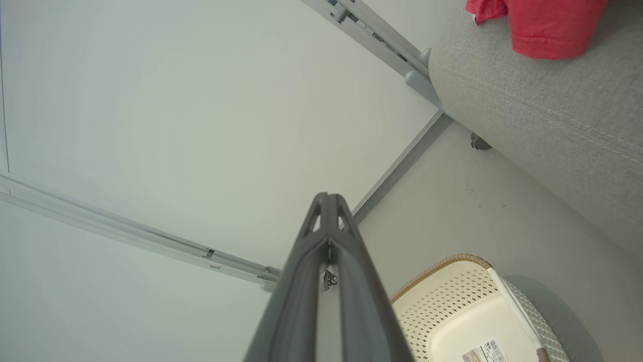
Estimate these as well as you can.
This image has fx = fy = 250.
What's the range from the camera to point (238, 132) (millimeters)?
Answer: It's about 782 mm away.
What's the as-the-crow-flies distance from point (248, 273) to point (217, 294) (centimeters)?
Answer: It's about 15 cm.
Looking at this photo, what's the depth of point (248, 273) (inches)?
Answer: I'd say 40 in.
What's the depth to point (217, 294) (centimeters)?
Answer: 89 cm from the camera.
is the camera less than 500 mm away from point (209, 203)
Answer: no
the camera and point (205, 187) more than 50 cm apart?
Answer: yes
